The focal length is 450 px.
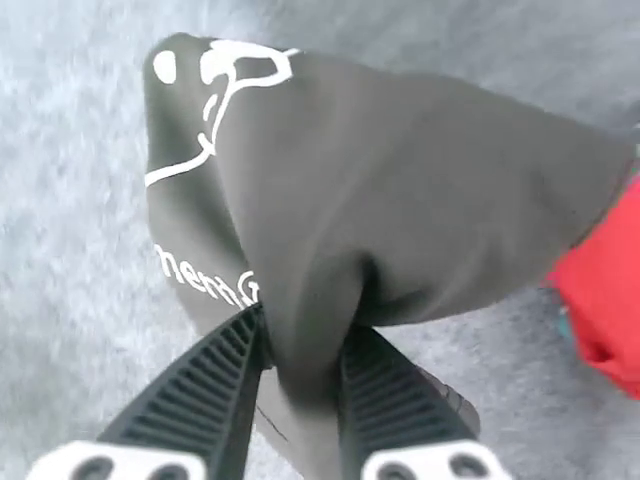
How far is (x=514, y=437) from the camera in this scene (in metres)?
0.250

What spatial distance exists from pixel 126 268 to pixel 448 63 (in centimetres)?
20.5

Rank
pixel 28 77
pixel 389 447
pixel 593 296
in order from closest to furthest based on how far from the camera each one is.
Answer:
pixel 389 447, pixel 593 296, pixel 28 77

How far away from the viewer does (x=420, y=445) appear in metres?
0.080

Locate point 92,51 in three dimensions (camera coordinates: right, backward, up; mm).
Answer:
(-125, -237, 99)

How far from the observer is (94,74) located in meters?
0.240

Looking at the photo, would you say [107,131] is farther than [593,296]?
Yes

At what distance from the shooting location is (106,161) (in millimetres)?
249

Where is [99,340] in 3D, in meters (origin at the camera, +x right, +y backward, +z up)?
(-0.139, -0.272, -0.060)

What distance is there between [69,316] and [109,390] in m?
0.051

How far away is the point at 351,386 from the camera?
97 millimetres

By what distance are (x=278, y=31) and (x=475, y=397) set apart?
0.716ft

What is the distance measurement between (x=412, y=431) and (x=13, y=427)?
1.046ft

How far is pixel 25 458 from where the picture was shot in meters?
0.298

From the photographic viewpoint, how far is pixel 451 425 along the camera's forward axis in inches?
3.34

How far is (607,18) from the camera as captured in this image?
8.01 inches

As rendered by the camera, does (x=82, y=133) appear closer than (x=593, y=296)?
No
